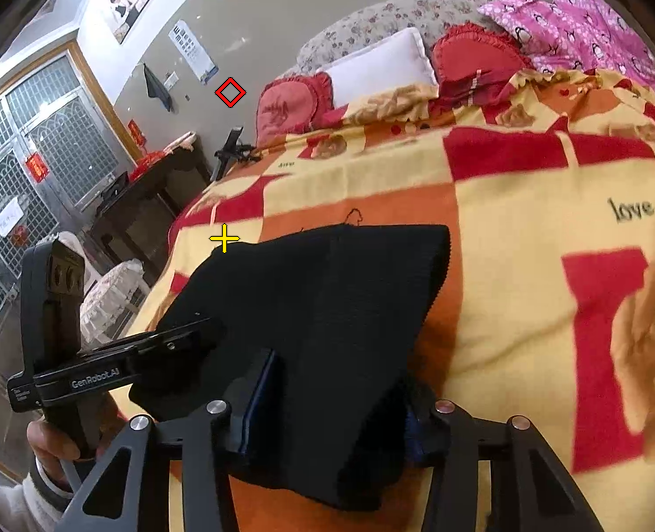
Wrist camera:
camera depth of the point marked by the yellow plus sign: 396 mm
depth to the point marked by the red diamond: 1319 mm
